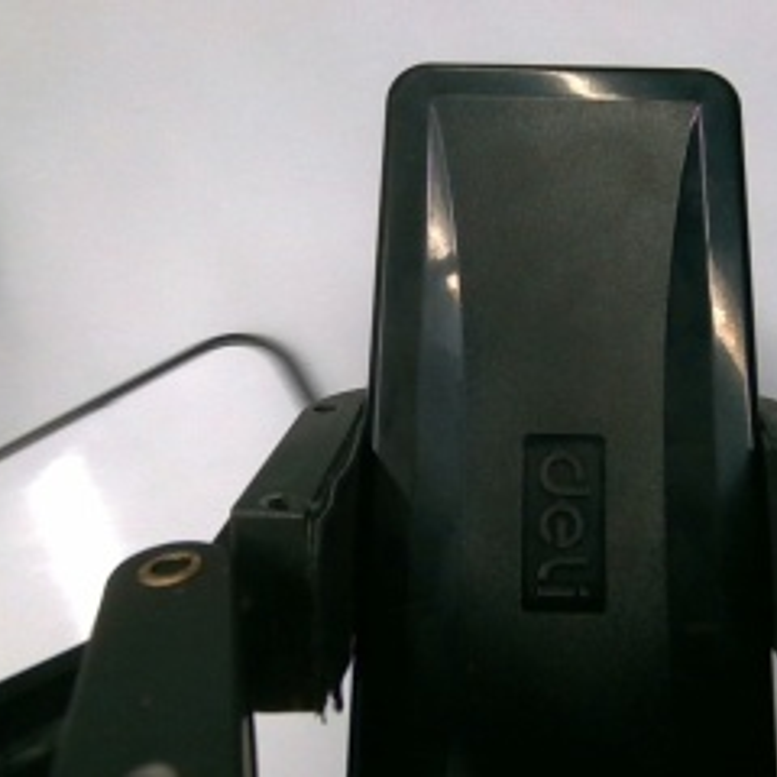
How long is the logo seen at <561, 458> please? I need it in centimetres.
Roughly 1.8 centimeters.
